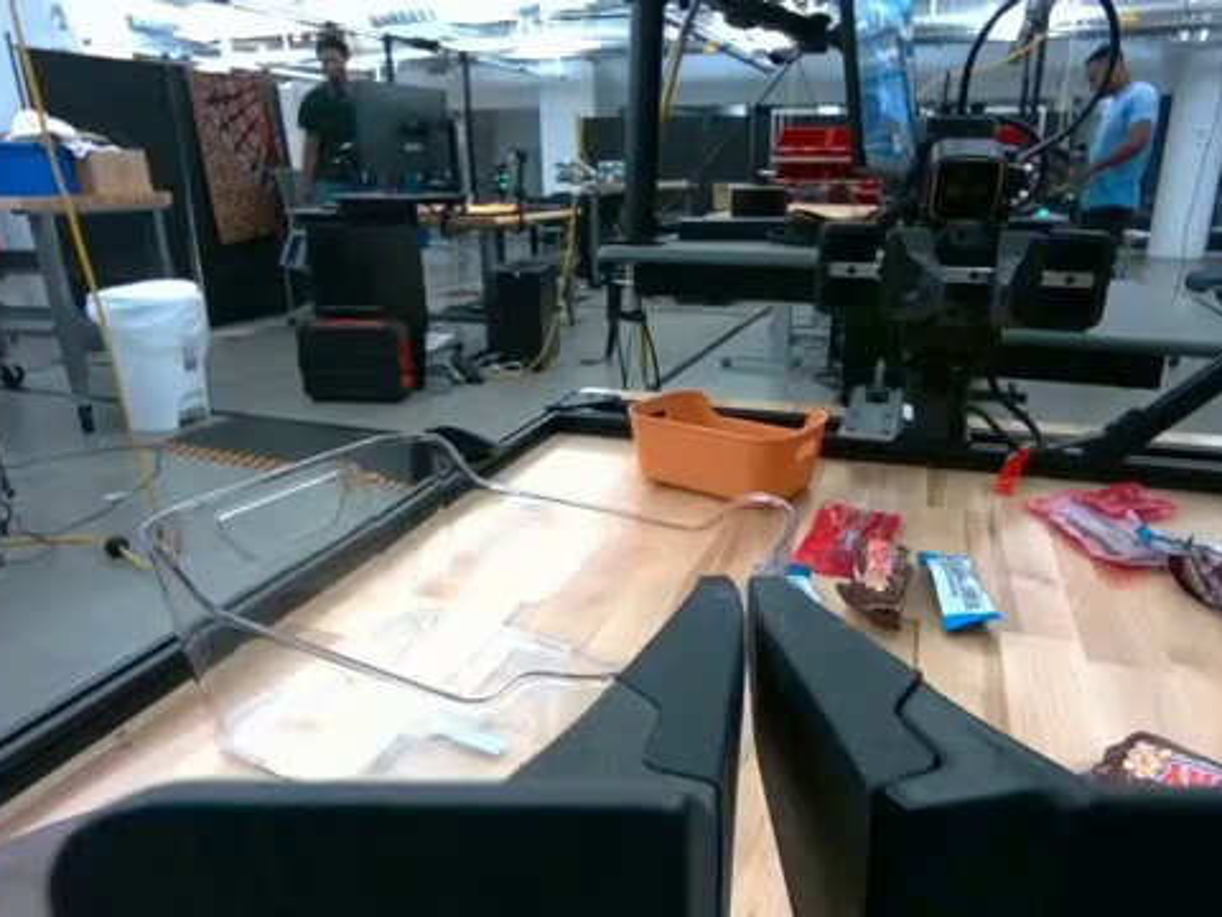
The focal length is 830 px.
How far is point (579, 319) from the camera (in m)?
5.212
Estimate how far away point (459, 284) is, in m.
5.360
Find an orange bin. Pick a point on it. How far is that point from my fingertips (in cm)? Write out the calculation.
Where the fingertips would meet: pixel (745, 610), depth ≈ 11.0 cm
Orange bin: pixel (709, 454), depth ≈ 65.1 cm
Ahead = object depth − fingertip depth = 65.1 − 11.0 = 54.1 cm
Right of the fingertips ≈ 2.1 cm
Down from the fingertips ≈ -2.8 cm
Distance = √(ahead² + right² + down²) = √(54.1² + 2.1² + (-2.8)²) = 54.2 cm
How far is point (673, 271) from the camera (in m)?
1.150
